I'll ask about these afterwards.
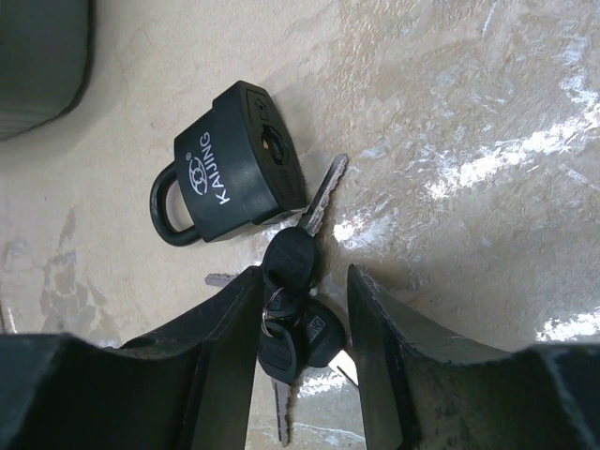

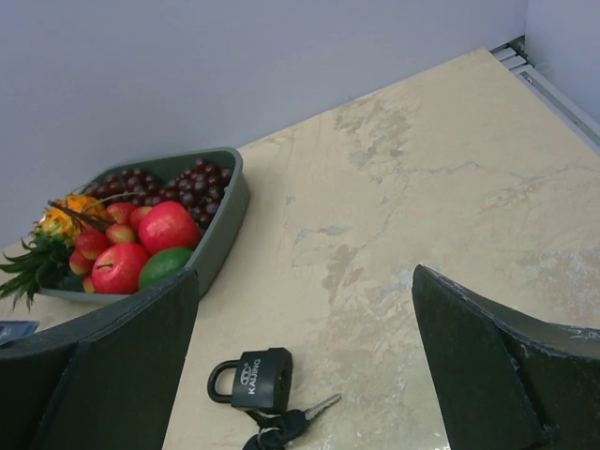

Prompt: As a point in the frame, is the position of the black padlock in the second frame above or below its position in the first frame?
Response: below

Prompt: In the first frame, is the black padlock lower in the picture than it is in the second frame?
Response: no

